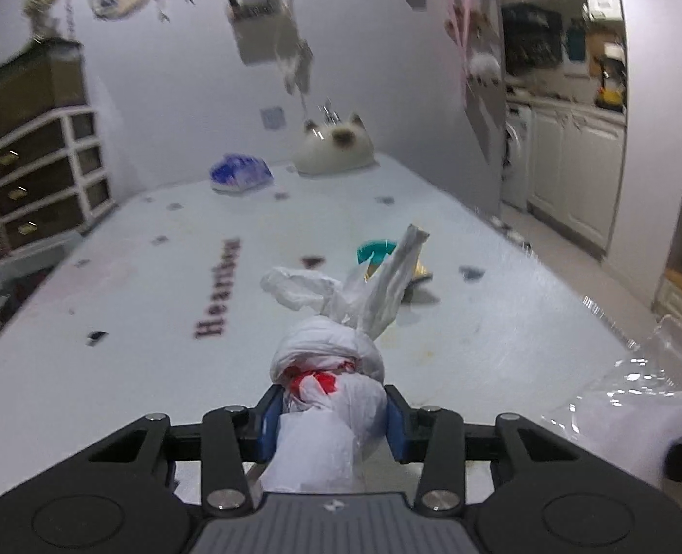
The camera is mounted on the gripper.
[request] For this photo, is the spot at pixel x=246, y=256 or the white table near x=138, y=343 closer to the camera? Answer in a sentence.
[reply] The white table near x=138, y=343 is in front.
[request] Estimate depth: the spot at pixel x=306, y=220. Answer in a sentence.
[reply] The depth is 20.7 in.
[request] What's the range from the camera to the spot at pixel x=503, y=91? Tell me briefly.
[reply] Roughly 35.5 in from the viewpoint.
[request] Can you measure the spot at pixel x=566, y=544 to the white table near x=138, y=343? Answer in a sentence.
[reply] My estimate is 13.7 in.
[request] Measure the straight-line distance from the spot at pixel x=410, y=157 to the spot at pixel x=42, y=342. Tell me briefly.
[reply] Looks like 37.1 in.
